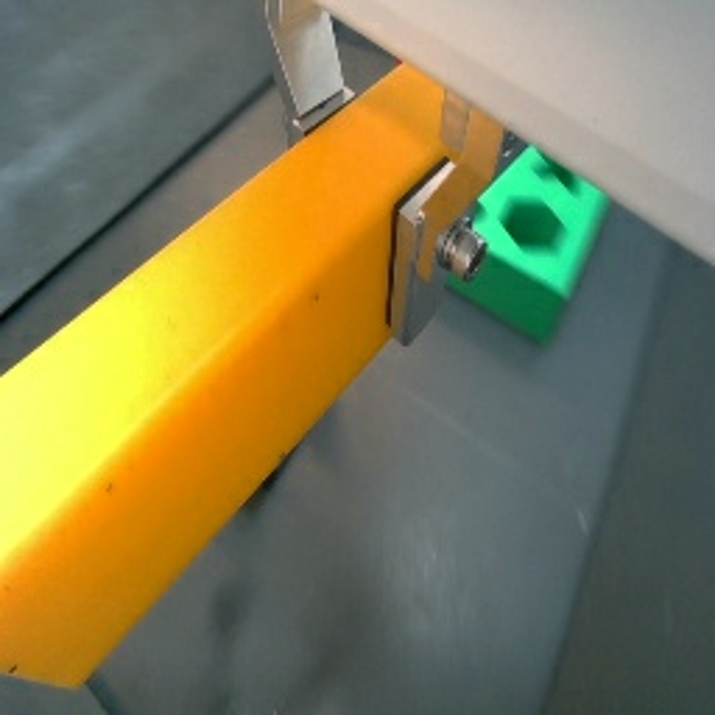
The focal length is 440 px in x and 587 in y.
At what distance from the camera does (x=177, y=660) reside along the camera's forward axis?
0.274 m

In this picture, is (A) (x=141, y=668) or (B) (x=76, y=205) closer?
(A) (x=141, y=668)

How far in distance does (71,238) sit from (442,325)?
0.373m

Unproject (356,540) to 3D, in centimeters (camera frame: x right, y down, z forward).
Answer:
(0.5, 9.6, 30.5)

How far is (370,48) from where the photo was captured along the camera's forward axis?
2.032 ft

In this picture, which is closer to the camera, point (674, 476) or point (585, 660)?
point (585, 660)

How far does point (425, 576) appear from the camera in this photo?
0.293 metres

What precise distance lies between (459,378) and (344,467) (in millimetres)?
112

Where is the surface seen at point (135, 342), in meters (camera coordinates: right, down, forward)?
(-0.052, -0.003, 0.105)

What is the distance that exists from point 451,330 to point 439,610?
178mm

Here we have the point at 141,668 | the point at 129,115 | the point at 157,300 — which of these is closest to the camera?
the point at 157,300

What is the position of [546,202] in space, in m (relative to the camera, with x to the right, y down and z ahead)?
(0.175, -0.103, 0.385)

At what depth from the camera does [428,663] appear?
26.9 centimetres

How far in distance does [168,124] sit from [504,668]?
514mm

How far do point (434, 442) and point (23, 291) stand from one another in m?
0.395

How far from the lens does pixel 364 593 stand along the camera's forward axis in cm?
28.9

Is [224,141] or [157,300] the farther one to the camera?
[224,141]

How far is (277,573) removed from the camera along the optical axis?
0.296 meters

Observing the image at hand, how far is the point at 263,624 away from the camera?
11.11 inches

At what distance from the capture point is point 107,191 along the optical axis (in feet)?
1.498

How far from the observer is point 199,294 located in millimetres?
110

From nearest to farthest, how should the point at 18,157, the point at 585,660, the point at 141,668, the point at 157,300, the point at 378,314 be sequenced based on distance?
the point at 157,300 → the point at 378,314 → the point at 585,660 → the point at 141,668 → the point at 18,157

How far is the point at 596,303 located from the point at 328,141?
1.153 feet
